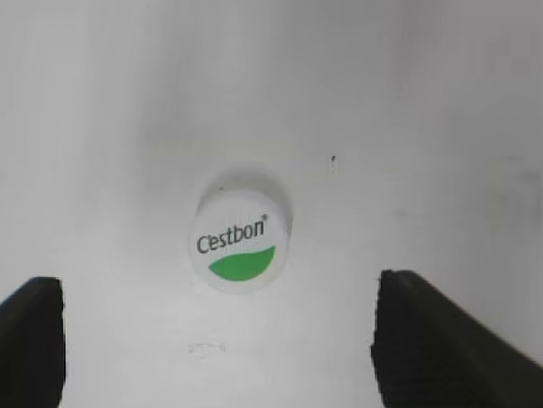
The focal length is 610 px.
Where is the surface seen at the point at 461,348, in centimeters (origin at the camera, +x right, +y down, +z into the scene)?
(2.7, 2.1, 9.1)

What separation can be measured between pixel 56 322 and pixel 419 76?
119mm

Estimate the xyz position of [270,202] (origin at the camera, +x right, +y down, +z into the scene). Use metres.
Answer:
(0.000, -0.001, 0.180)

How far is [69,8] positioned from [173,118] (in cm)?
4.4

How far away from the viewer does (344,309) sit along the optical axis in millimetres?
191

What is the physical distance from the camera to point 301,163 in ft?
0.60

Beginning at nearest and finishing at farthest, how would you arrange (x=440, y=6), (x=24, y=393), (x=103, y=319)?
(x=24, y=393) → (x=440, y=6) → (x=103, y=319)

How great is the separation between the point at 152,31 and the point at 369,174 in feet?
0.25

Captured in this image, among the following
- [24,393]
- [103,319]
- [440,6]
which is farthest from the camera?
[103,319]

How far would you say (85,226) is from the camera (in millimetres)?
187

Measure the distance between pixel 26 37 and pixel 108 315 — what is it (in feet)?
0.29

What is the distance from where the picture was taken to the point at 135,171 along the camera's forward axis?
183mm

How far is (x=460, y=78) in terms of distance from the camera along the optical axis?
0.578ft

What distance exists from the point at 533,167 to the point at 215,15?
0.332 feet

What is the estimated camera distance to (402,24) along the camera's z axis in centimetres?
17.3

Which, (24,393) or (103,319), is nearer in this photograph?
(24,393)

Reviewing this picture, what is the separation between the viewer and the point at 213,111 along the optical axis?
179 mm

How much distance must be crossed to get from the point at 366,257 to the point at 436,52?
0.06m

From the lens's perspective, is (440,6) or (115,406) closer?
(440,6)

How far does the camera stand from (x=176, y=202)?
0.18 m

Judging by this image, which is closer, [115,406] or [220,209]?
[220,209]

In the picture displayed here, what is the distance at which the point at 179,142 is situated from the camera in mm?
181

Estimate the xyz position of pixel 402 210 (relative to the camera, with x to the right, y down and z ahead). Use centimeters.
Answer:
(3.9, 0.2, 18.4)
